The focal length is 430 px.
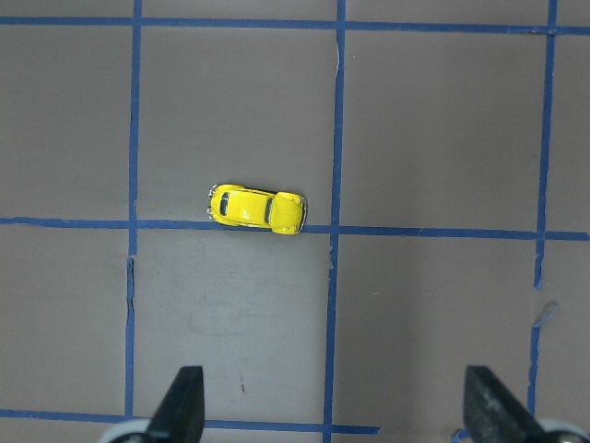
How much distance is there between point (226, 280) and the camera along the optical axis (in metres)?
0.512

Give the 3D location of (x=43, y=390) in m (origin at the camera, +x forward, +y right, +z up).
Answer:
(0.520, -0.310, -0.205)

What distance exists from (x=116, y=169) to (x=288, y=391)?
33.6 centimetres

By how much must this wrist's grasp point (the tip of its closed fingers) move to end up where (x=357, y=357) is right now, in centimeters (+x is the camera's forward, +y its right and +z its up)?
(35.0, 5.9, -10.3)

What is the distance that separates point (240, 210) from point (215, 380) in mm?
211

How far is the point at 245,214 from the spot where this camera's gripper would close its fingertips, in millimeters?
326

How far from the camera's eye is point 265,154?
508mm

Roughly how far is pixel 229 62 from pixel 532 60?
0.354 m

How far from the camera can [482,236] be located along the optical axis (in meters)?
0.503

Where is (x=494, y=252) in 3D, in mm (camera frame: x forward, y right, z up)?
(503, 232, -34)

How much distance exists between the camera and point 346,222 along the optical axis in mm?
508

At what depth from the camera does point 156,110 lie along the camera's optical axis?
508mm

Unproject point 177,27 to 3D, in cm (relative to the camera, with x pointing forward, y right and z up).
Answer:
(50.5, -14.2, 23.2)

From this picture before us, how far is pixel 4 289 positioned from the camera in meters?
0.518

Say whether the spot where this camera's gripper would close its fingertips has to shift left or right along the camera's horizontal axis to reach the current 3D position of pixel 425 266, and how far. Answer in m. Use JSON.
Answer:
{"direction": "right", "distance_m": 0.139}

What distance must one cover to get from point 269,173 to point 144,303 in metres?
0.217

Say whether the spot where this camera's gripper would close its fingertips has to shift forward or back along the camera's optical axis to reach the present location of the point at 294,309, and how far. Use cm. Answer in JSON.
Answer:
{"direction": "forward", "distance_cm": 35.1}

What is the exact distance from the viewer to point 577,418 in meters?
0.505

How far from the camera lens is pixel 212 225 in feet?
1.676

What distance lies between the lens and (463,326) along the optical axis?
19.94 inches

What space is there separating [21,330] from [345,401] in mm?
401

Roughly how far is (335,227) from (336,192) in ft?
0.137
